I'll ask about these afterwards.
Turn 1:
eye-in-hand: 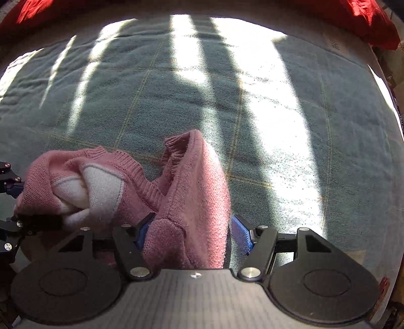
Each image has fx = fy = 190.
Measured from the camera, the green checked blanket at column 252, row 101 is 26.3 cm away.
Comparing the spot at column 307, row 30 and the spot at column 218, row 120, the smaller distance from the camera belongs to the spot at column 218, row 120.
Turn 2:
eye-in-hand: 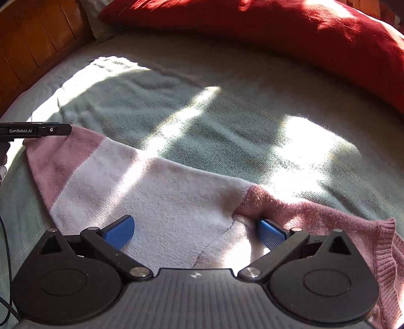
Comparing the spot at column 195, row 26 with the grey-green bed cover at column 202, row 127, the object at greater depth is the spot at column 195, row 26.
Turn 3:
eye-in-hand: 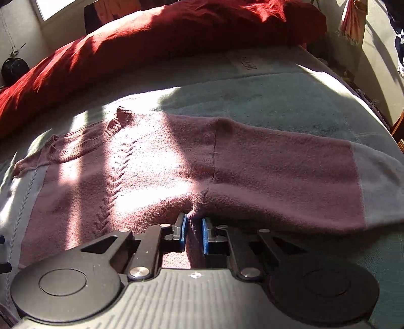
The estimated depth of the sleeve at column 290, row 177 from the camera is 18.4 cm.
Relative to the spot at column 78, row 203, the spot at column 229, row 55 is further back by 18.7 cm.
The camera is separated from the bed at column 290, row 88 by 28.3 cm.
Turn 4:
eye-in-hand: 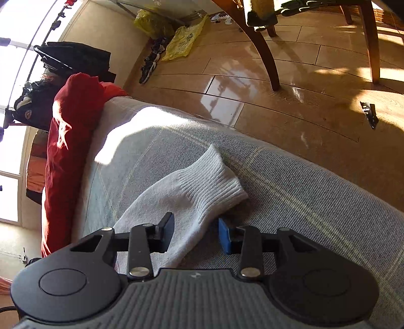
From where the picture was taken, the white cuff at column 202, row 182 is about 16.8 cm away.
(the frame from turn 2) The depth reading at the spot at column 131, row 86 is 29.2 cm.
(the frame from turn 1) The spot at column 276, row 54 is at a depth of 28.3 cm.
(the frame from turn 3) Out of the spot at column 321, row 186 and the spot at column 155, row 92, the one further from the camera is the spot at column 155, row 92.
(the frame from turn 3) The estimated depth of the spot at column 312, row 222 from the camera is 14.8 cm.
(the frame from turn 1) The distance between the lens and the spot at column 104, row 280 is 4.8 cm.
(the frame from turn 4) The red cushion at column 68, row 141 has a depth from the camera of 48.4 cm.
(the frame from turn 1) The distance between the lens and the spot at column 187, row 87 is 27.1 cm.
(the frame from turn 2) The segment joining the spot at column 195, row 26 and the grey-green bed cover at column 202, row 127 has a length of 31.0 cm.
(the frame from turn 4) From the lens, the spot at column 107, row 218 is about 29.6 cm away.
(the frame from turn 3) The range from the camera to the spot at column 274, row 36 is 38.2 cm.
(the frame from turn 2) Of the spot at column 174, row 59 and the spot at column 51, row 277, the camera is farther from the spot at column 174, row 59.
